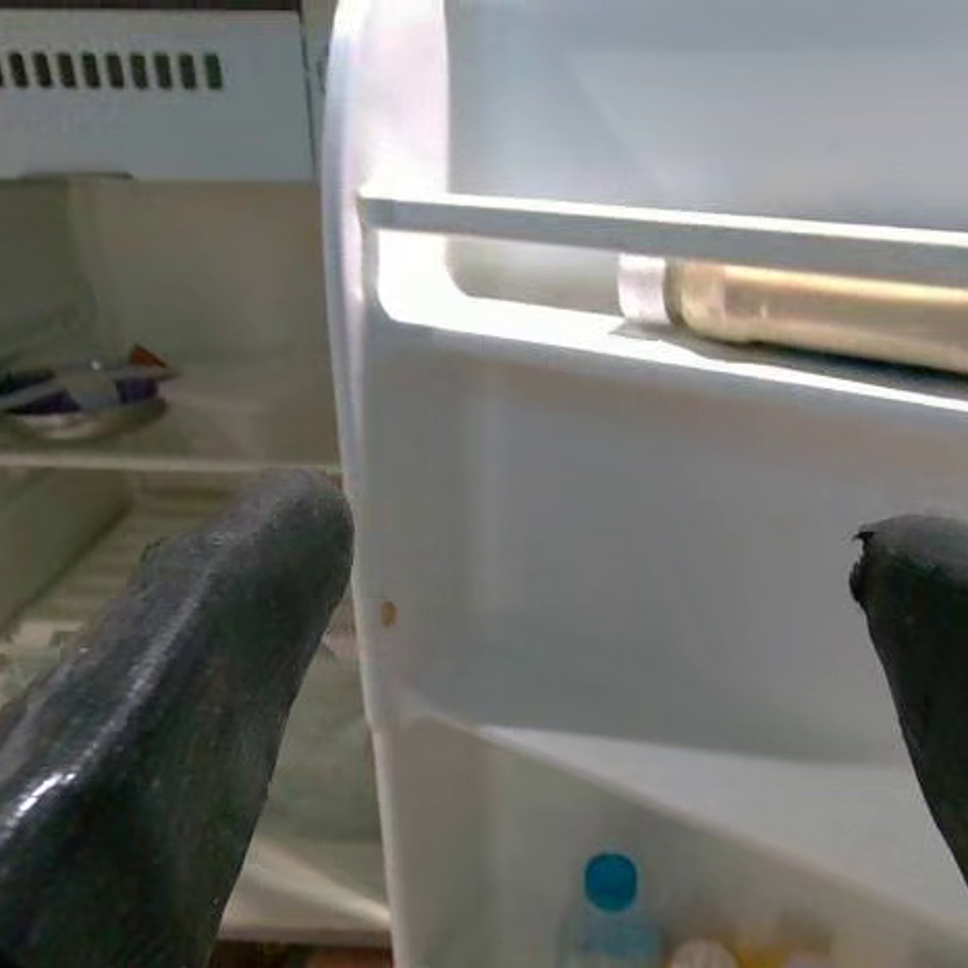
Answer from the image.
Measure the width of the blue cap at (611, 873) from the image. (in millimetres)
About 30 mm.

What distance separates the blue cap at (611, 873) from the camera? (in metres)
About 0.48 m.

